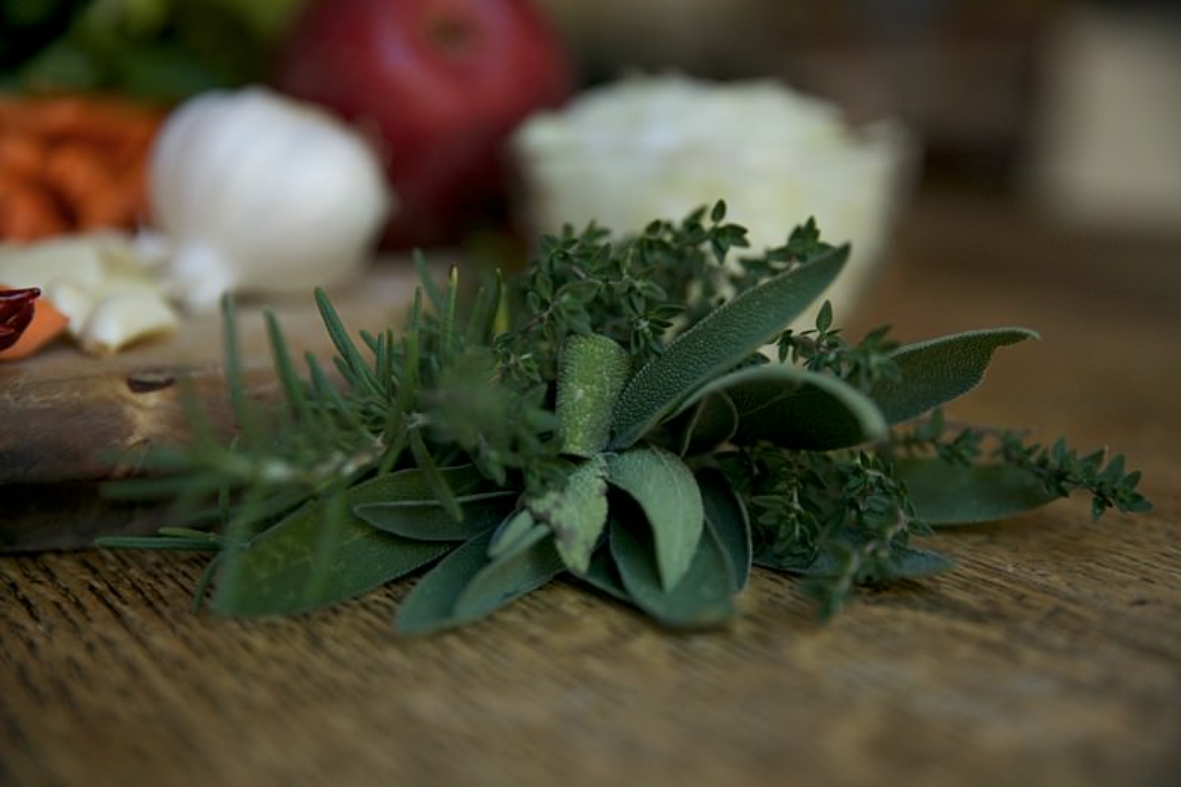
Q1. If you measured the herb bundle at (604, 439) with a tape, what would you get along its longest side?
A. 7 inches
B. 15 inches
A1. A. 7 inches

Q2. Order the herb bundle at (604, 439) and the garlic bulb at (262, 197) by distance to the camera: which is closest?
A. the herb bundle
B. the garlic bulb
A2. A. the herb bundle

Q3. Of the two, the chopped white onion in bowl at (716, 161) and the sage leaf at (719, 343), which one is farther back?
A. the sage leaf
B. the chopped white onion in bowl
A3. B. the chopped white onion in bowl

